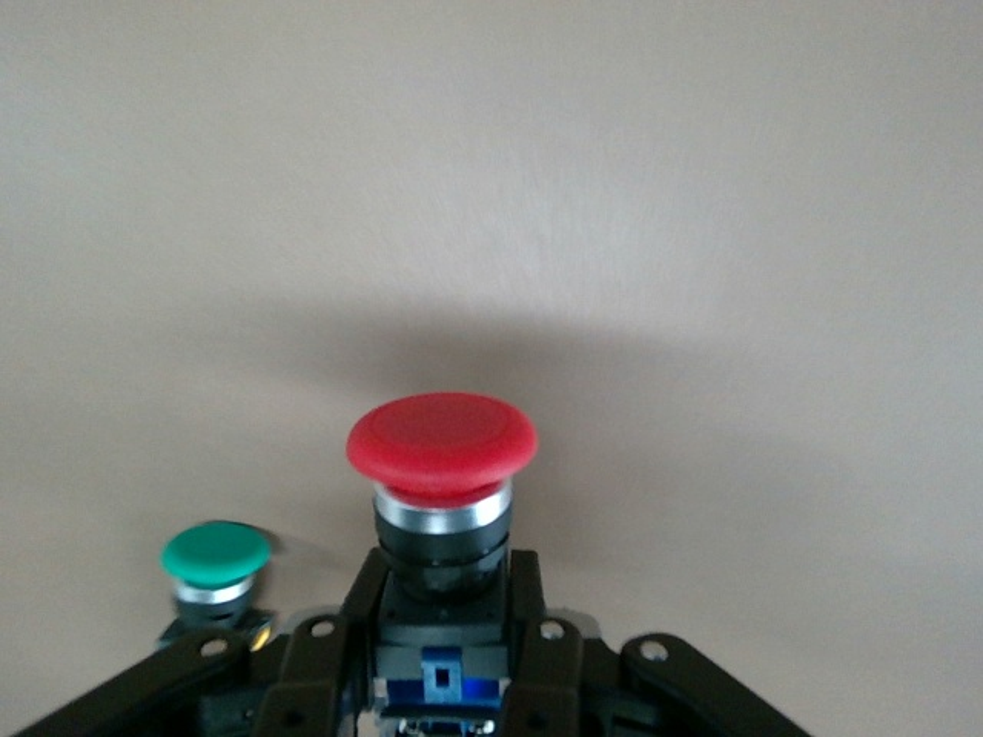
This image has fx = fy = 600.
If this photo were cropped to just its right half, would most of the green button seen at [212, 553] survive the crop? no
Which way would a fan aimed from the red button seen at [441, 452] at the green button seen at [212, 553] push the air, left or right as seen by the camera? left
